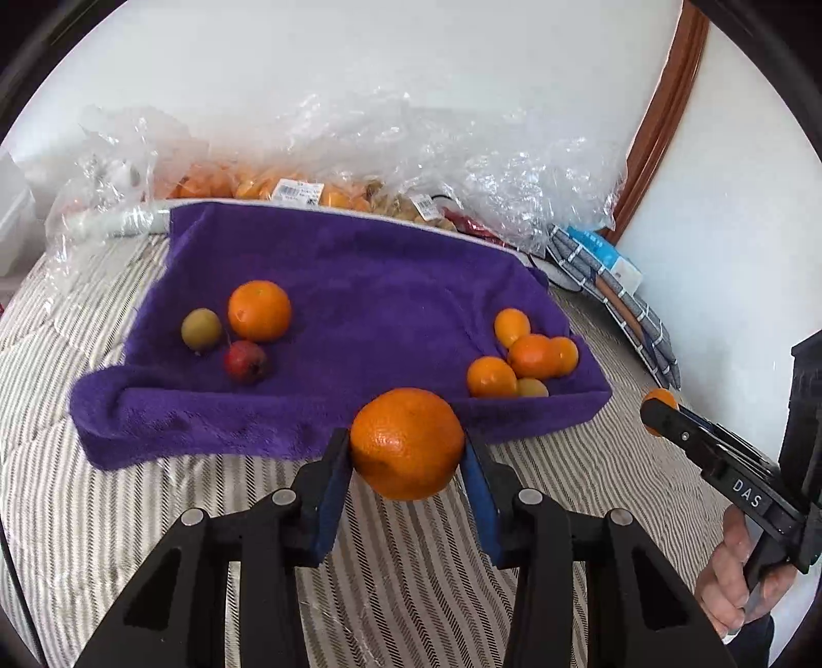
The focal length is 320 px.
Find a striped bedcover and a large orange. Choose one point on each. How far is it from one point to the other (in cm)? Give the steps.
Striped bedcover: at (406, 590), depth ≈ 11.8 cm
Large orange: at (406, 437), depth ≈ 10.0 cm
Difference in the image plane ≈ 8.3 cm
Depth difference = 11.8 - 10.0 = 1.8 cm
Straight-line distance = √(difference in the image plane² + depth difference²) = √(8.3² + 1.8²) = 8.5 cm
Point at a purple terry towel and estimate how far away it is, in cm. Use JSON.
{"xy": [392, 304], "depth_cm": 24.8}
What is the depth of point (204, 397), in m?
0.11
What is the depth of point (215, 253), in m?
0.20
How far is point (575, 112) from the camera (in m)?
0.38
